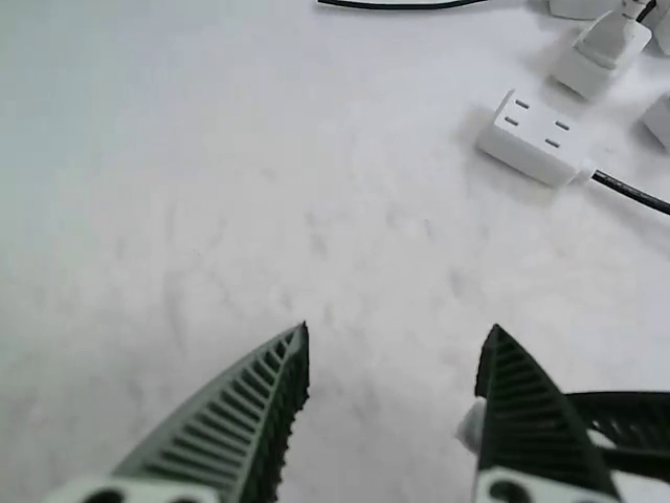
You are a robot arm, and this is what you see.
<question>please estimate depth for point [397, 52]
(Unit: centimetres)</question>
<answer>22.8 centimetres.</answer>
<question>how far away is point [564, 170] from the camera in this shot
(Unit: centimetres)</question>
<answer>Its depth is about 20.9 centimetres.</answer>
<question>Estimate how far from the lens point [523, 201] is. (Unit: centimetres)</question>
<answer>It's roughly 20.9 centimetres from the lens.</answer>
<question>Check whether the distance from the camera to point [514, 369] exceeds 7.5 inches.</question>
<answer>no</answer>
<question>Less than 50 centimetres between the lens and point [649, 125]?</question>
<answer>yes</answer>
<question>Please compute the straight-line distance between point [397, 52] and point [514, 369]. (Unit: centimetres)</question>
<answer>Around 17.1 centimetres.</answer>
